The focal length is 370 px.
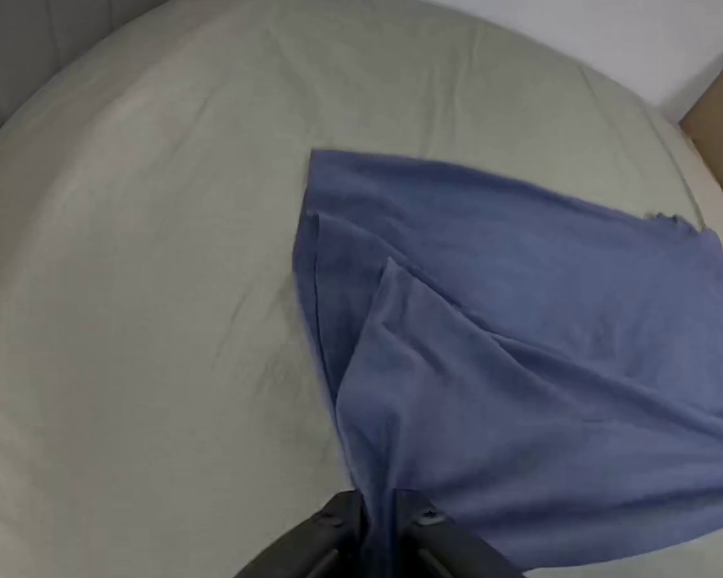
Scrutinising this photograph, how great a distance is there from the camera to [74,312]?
19.8cm

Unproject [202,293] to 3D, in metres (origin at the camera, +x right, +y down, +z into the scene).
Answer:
(-0.102, 0.001, 0.221)

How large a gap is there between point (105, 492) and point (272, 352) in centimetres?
13.0

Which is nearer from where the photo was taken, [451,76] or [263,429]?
[263,429]

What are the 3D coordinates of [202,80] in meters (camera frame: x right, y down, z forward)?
(-0.181, -0.246, 0.359)

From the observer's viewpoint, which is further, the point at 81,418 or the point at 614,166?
the point at 614,166

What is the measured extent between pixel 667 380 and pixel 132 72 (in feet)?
2.230

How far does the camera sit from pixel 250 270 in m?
0.235

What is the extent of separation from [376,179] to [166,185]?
173 mm

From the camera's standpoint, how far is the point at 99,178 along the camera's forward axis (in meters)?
0.262

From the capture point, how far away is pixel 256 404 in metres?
0.190

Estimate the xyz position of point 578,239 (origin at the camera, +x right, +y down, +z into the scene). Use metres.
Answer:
(0.211, -0.056, 0.319)

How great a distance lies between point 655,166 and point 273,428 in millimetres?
725

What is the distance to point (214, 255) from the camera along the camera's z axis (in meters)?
0.237

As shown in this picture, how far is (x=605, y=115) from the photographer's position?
0.553 metres

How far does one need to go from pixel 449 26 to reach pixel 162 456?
822 mm

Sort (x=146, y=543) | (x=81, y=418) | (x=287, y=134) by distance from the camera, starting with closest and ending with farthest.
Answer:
1. (x=146, y=543)
2. (x=81, y=418)
3. (x=287, y=134)

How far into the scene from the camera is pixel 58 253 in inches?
8.62

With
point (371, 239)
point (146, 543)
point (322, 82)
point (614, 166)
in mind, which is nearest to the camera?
point (146, 543)

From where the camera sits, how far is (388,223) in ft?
0.898

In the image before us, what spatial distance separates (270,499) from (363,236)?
0.181 metres

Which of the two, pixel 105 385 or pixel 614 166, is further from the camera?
pixel 614 166

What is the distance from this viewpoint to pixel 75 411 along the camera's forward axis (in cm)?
16.6
